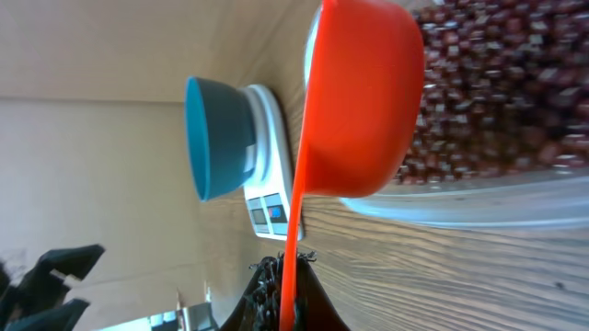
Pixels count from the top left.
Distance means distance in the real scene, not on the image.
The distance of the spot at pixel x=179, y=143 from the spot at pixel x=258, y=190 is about 798 millimetres.
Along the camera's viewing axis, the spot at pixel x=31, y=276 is 408 millimetres out.
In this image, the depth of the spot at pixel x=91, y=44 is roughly 659 millimetres.
